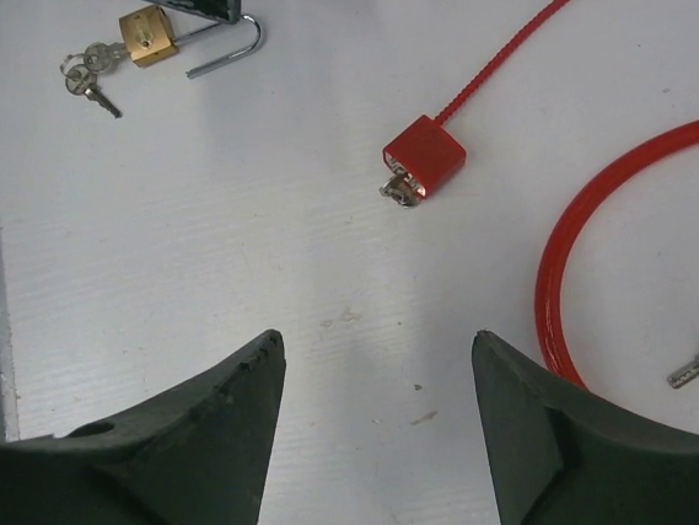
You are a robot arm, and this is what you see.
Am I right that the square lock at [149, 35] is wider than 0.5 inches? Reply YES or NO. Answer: YES
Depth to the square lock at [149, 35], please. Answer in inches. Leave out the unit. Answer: 11.0
